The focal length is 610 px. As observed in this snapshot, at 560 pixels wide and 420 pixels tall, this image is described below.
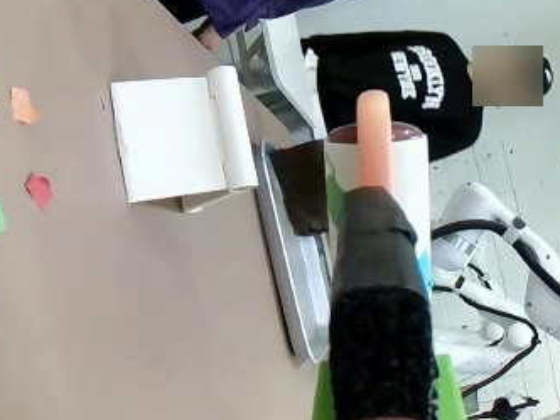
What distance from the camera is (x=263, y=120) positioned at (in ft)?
3.645

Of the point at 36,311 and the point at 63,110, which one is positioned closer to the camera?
the point at 36,311

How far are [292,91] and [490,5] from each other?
8.229 ft

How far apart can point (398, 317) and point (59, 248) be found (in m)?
0.317

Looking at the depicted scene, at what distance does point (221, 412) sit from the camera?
22.36 inches

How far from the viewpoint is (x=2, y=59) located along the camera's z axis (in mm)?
343

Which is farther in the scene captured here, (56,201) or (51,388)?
(56,201)

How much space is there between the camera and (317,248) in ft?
4.171

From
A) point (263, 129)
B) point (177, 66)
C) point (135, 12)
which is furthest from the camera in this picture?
point (263, 129)

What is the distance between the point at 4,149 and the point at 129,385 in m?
0.184

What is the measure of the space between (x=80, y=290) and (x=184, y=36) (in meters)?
0.430

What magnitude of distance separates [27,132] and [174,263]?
22.4 centimetres

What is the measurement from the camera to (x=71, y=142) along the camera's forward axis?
0.414m

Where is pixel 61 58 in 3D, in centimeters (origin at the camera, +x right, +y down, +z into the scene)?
(-16.1, -11.0, 41.9)

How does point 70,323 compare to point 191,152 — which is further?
point 191,152

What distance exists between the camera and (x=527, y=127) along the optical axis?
401.0 centimetres

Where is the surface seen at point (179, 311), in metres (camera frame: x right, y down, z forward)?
(-0.091, 0.089, 0.537)

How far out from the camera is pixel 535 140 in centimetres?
398.4

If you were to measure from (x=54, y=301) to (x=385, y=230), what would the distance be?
11.19 inches

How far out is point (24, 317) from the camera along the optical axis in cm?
31.8

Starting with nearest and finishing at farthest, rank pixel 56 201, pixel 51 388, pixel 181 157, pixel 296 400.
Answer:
pixel 51 388 → pixel 56 201 → pixel 181 157 → pixel 296 400

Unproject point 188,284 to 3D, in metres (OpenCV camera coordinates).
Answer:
(-0.088, 0.069, 0.569)

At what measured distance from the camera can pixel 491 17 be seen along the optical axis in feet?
12.134
